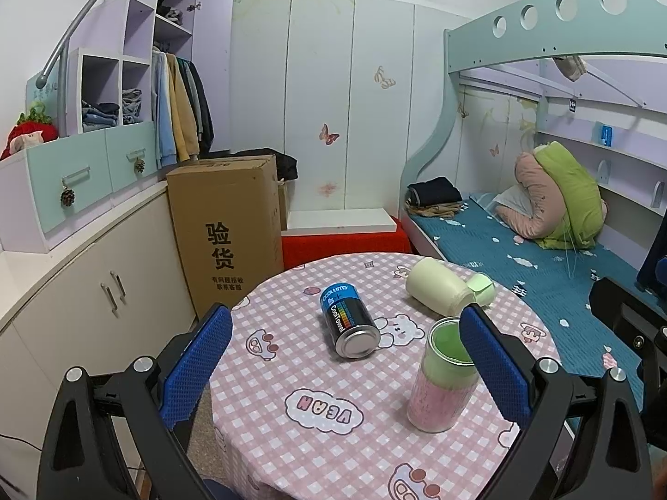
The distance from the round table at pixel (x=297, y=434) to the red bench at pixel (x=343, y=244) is 132 centimeters.
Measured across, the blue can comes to 6 centimeters.
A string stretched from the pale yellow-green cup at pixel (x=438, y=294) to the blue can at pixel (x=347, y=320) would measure 17 centimeters.
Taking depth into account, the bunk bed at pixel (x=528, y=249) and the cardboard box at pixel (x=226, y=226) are 148 centimeters apart.
